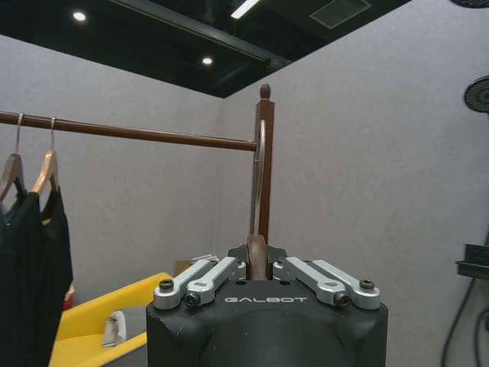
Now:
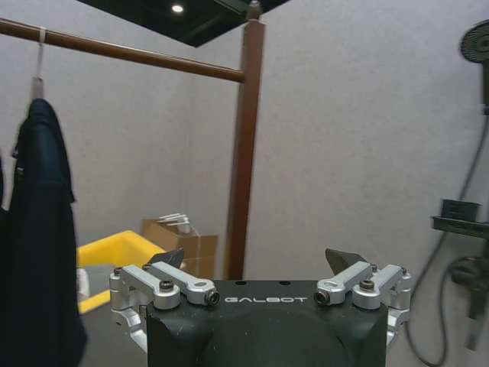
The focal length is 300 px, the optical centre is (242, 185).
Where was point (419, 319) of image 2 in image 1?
out of view
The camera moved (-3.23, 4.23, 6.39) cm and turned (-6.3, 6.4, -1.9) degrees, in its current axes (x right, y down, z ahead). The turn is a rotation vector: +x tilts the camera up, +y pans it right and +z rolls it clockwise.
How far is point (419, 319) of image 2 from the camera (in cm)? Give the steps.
Match in image 1: out of view, so can't triangulate
Depth ≈ 79.0 cm
